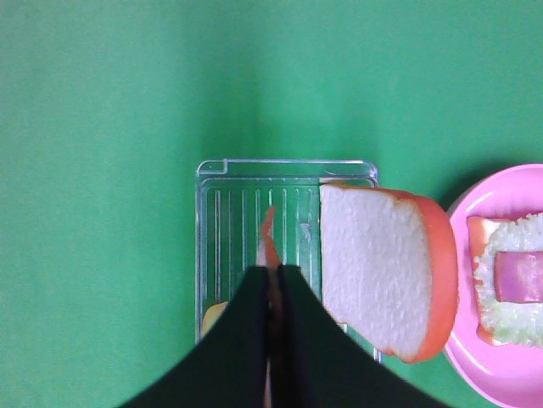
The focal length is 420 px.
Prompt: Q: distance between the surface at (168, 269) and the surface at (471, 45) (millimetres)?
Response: About 330 millimetres

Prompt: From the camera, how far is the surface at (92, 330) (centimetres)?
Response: About 31.5 centimetres

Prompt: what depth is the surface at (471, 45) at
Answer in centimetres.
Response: About 38.4 centimetres

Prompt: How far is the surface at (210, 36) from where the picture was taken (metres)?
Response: About 0.335 metres

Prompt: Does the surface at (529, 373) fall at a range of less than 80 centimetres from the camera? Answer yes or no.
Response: Yes

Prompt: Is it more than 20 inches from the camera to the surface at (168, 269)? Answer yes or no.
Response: No

